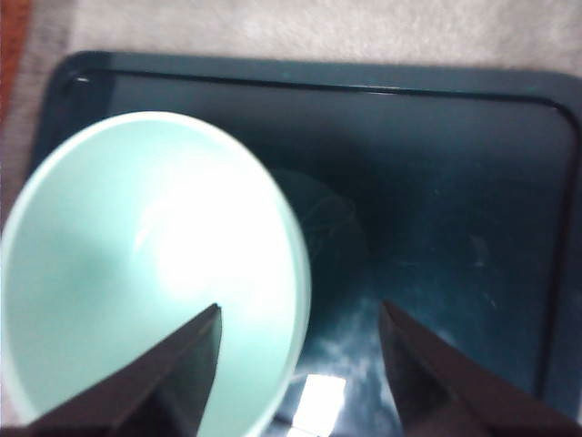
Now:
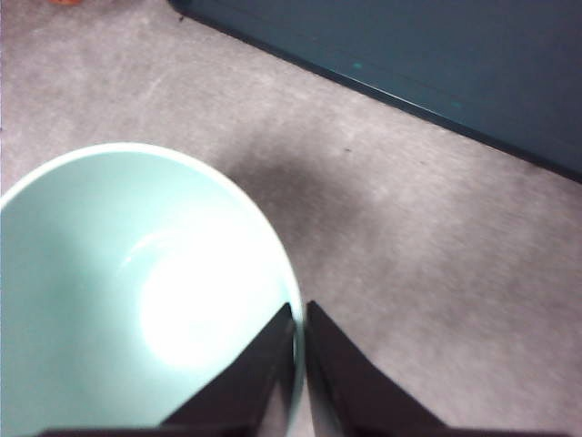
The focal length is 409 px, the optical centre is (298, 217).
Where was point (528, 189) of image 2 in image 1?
out of view
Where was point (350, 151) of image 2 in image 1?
out of view
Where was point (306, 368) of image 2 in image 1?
on the gripper
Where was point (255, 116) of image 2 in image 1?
out of view
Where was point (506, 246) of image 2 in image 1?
out of view
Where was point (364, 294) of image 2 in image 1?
out of view
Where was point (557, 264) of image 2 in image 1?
out of view
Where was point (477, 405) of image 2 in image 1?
out of view
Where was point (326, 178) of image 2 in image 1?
out of view
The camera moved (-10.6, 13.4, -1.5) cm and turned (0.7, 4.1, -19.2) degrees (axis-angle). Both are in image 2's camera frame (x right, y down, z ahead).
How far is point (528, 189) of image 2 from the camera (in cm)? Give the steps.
In image 1: out of view, so can't triangulate
Depth by eye ≈ 17.3 cm
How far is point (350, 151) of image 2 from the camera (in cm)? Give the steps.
In image 1: out of view, so can't triangulate
Depth by eye ≈ 19.1 cm
